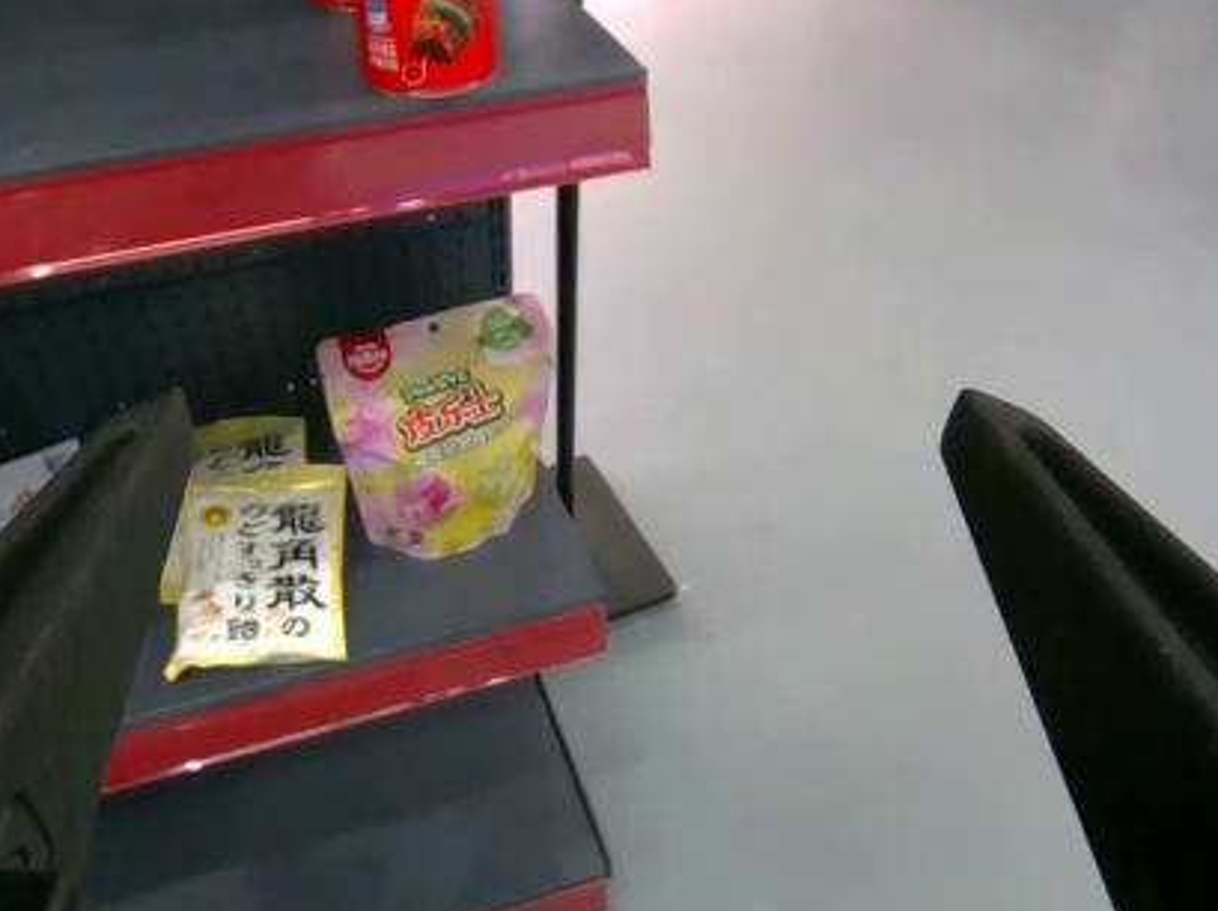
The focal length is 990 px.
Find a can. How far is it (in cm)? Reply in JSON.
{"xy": [403, 31], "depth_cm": 44.2}
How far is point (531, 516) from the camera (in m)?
0.867
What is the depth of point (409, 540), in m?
0.814
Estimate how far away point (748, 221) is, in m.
2.240
